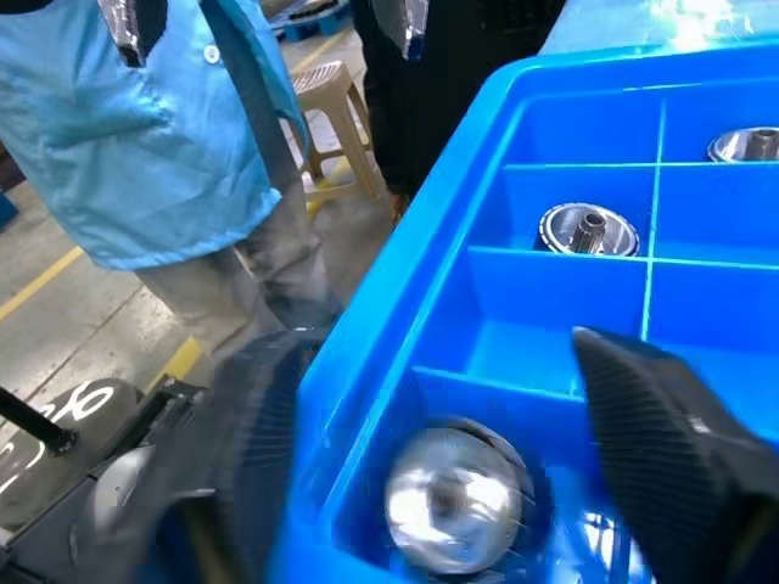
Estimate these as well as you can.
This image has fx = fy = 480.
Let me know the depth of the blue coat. 58.2 centimetres
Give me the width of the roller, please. 3.3 centimetres
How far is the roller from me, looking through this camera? 9.9 centimetres
